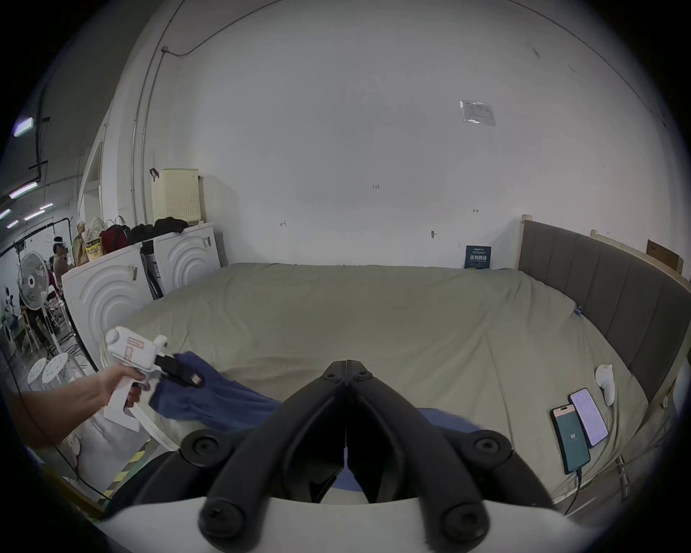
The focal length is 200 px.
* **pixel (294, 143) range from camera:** 114.8 cm.
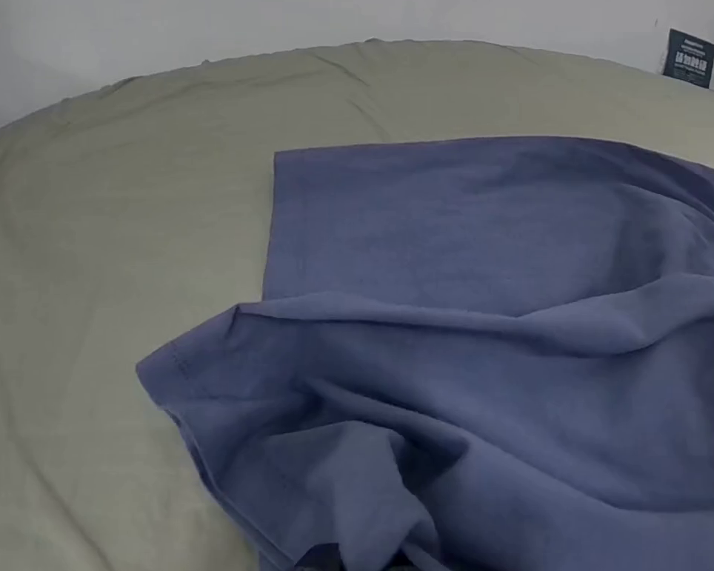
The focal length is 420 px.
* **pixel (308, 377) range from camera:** 16.0 cm.
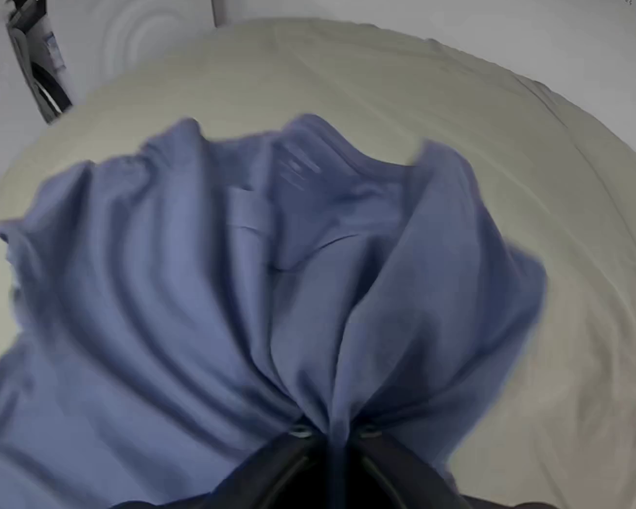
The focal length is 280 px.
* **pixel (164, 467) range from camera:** 9.3 cm.
